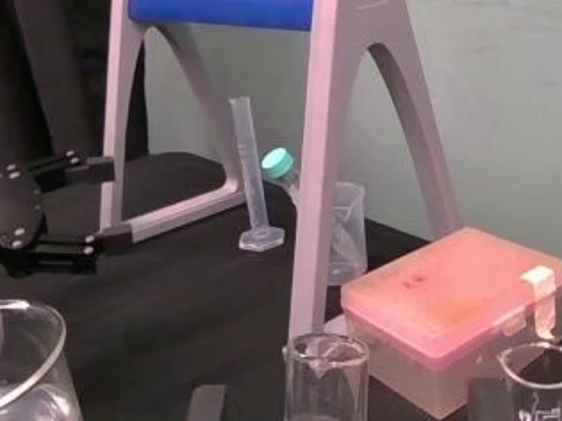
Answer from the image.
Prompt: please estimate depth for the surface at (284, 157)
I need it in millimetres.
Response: Roughly 509 millimeters

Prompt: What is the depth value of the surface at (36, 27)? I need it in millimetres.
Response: Roughly 937 millimeters

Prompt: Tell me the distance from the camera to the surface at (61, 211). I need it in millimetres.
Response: Roughly 774 millimeters

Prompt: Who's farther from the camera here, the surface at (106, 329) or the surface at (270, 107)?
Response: The surface at (270, 107)

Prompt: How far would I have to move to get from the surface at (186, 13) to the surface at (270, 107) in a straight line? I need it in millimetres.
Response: Roughly 669 millimeters

